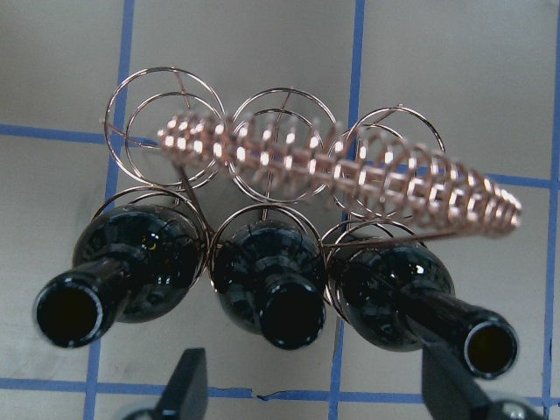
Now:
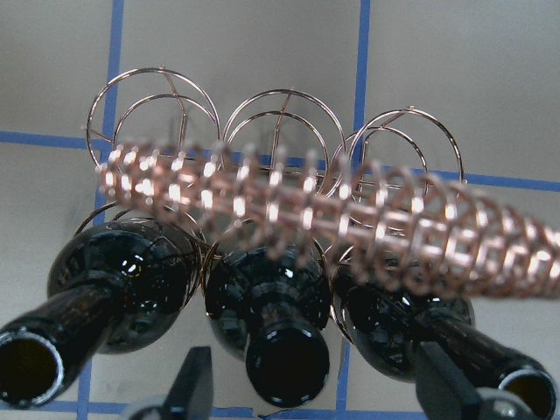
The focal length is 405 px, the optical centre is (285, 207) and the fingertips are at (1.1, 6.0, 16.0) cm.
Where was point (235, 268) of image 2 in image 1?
[240, 247]
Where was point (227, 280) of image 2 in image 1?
[233, 258]
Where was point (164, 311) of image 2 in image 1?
[176, 286]
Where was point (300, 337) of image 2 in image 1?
[300, 290]
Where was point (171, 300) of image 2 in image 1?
[182, 276]
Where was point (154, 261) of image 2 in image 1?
[168, 239]
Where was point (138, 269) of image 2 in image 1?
[154, 245]
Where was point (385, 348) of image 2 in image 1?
[375, 320]
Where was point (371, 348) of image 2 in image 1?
[363, 321]
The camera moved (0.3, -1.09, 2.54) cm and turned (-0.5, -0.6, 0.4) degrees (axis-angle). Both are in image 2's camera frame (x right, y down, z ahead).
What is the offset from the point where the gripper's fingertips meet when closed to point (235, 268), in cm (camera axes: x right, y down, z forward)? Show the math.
In image 1: (240, 247)
Lens distortion: small
Corrected for the turn = (240, 247) rotated by (0.5, 0.6, -0.4) degrees = (245, 244)
Disparity in y = 244 − 268 = -24 px
Pixels from centre = 244 − 207 = 37 px
Depth = (focal length × move down − pixels from centre × move ahead) ÷ disparity = (405 × (-1.09) − 37 × 2.54) ÷ (-24) = (-441.45 − 93.98) ÷ (-24) = -535.43 ÷ (-24) = 22.3 cm
Right of the camera = (x − centre x) × depth ÷ focal length = (235 − 285) × 22.3 ÷ 405 = -2.8 cm
Down from the camera = (y − centre y) × depth ÷ focal length = (268 − 207) × 22.3 ÷ 405 = 3.4 cm
From the fingertips = (right, down, depth) − fingertips = (-2.8, 3.4, 22.3) − (1.1, 6.0, 16.0) = (-3.9, -2.6, 6.3) cm
Between the fingers? no
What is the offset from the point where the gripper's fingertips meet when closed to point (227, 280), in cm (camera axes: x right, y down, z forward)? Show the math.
In image 1: (233, 258)
Lens distortion: small
Corrected for the turn = (233, 258) rotated by (0.5, 0.6, -0.4) degrees = (238, 255)
Disparity in y = 255 − 280 = -25 px
Pixels from centre = 255 − 207 = 48 px
Depth = (focal length × move down − pixels from centre × move ahead) ÷ disparity = (405 × (-1.09) − 48 × 2.54) ÷ (-25) = (-441.45 − 121.92) ÷ (-25) = -563.37 ÷ (-25) = 22.5 cm
Right of the camera = (x − centre x) × depth ÷ focal length = (227 − 285) × 22.5 ÷ 405 = -3.2 cm
Down from the camera = (y − centre y) × depth ÷ focal length = (280 − 207) × 22.5 ÷ 405 = 4.1 cm
From the fingertips = (right, down, depth) − fingertips = (-3.2, 4.1, 22.5) − (1.1, 6.0, 16.0) = (-4.3, -1.9, 6.5) cm
Between the fingers? no
